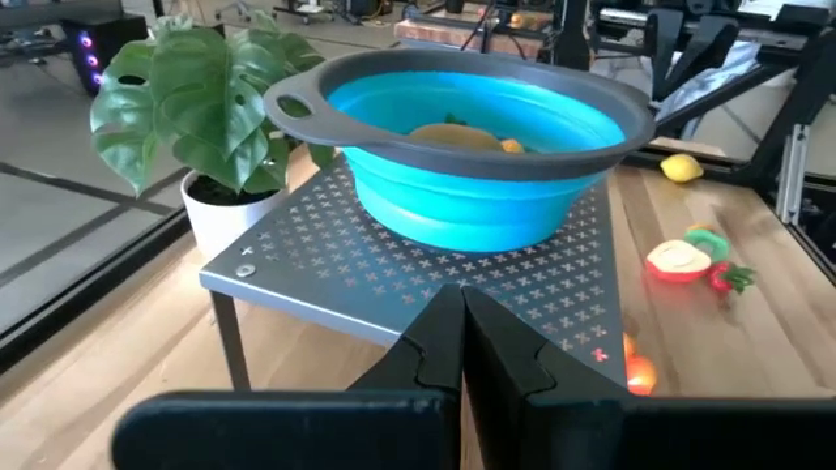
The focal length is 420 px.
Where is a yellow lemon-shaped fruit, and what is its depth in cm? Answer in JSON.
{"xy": [681, 167], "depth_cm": 67.4}
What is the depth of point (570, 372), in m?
0.064
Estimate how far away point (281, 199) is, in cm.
35.8
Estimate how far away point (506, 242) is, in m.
0.234
